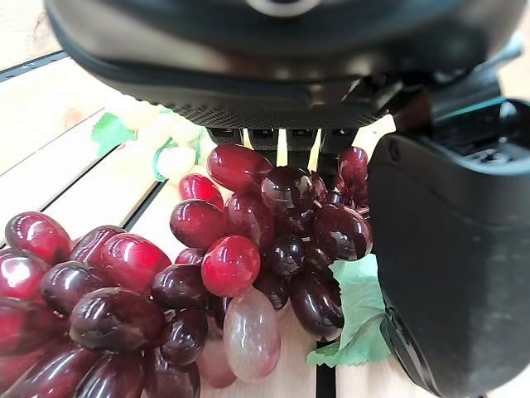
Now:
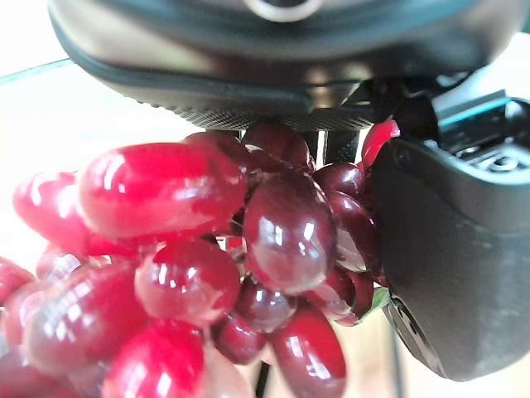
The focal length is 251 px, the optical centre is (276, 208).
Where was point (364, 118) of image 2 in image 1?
on the gripper
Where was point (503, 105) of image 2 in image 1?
moved
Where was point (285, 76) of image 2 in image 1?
on the gripper
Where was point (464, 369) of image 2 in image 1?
on the gripper
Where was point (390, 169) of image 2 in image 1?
on the gripper
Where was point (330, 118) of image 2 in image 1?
on the gripper
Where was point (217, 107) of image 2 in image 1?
on the gripper
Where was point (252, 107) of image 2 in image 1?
on the gripper
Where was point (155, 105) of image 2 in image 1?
on the gripper
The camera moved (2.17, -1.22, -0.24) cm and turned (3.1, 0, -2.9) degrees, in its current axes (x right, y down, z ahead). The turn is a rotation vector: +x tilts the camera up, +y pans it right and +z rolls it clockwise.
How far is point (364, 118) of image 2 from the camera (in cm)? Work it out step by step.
In image 1: it moves with the camera, so can't triangulate
Depth ≈ 6.8 cm
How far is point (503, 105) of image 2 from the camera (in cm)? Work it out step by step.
In image 1: it moved, so can't triangulate
Depth ≈ 4.5 cm
